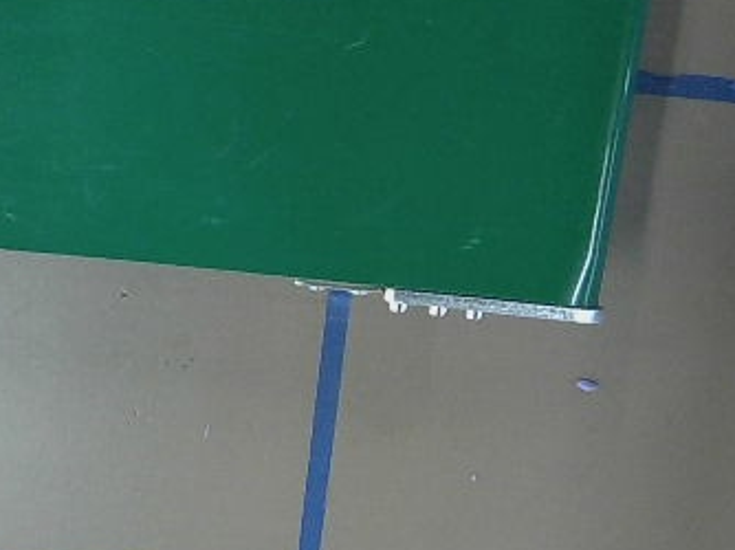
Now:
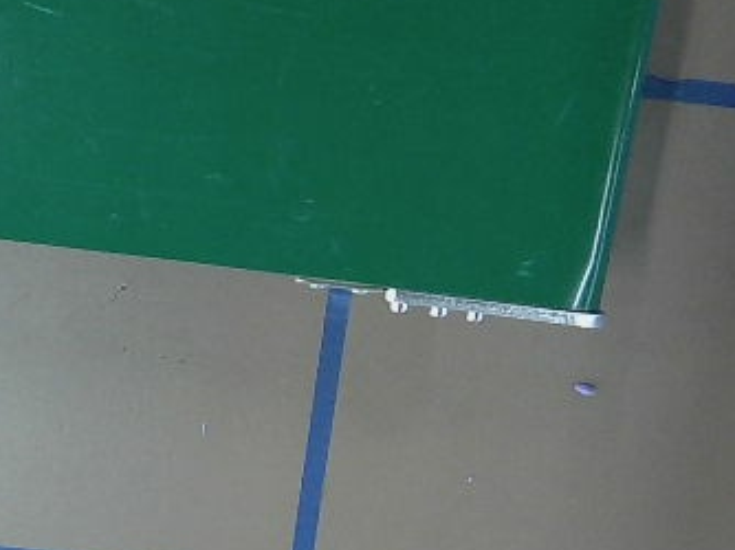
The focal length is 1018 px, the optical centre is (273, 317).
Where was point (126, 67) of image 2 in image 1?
[121, 75]
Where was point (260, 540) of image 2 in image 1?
[266, 542]
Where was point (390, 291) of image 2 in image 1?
[389, 291]
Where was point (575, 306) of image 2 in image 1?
[573, 303]
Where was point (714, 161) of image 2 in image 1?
[709, 155]
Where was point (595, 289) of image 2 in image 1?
[593, 285]
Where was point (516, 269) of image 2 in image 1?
[513, 267]
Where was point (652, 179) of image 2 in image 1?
[648, 174]
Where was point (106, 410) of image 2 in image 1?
[110, 416]
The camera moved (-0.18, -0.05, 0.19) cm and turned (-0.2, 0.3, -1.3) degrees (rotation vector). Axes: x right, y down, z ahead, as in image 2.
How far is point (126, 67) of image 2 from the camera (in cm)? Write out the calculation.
Same point in image 1: (121, 75)
Lens distortion: small
Corrected for the turn = (121, 75) rotated by (0.2, -0.3, 1.3) degrees = (121, 68)
Disparity in x = 121 - 126 = -5 px, too small to triangulate
Depth ~ 35.1 cm
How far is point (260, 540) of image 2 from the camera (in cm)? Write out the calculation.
Same point in image 1: (266, 542)
Lens distortion: small
Corrected for the turn = (266, 542) rotated by (0.2, -0.3, 1.3) degrees = (256, 538)
Disparity in x = 256 - 260 = -4 px, too small to triangulate
Depth ~ 46.2 cm
